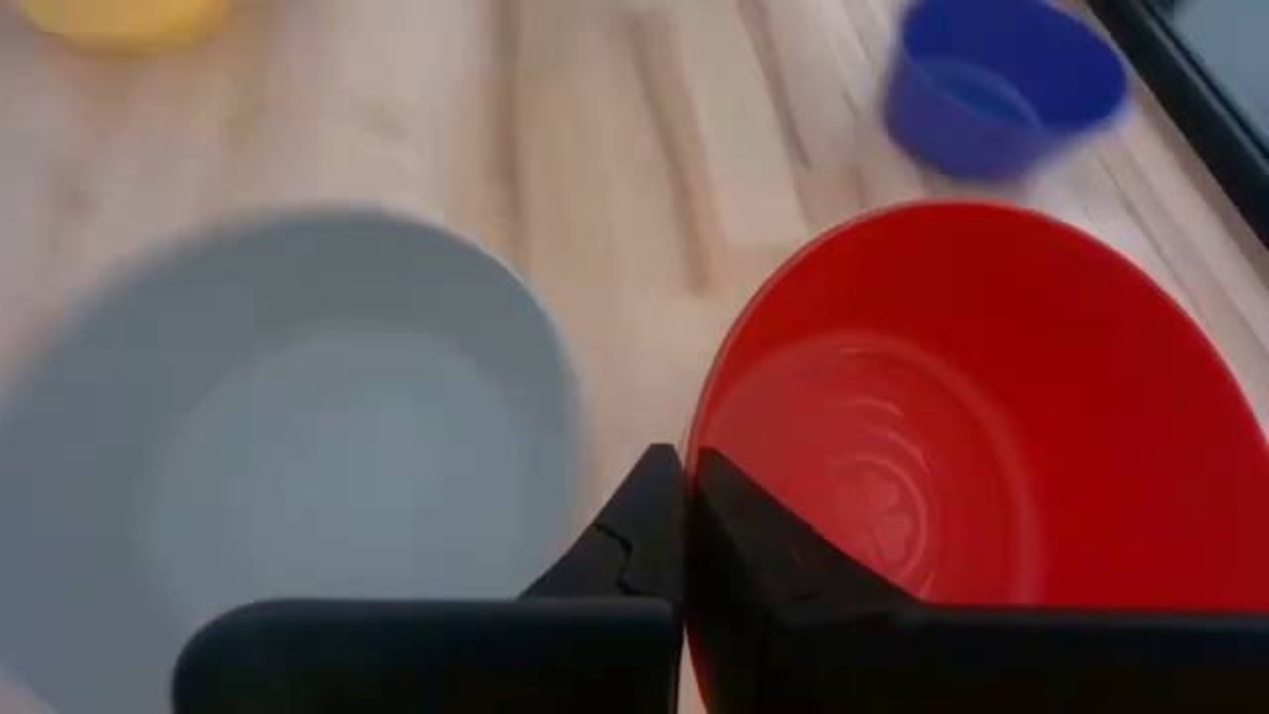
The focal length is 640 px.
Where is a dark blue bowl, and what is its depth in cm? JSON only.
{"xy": [1006, 72], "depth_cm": 37.2}
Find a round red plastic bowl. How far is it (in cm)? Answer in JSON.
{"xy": [972, 397], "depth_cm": 14.4}
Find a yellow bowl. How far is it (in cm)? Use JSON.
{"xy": [155, 32], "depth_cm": 31.5}
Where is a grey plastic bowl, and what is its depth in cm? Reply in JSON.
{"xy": [288, 433], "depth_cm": 23.5}
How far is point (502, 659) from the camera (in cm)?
3.3
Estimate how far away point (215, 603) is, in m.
0.205
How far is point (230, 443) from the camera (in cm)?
23.0
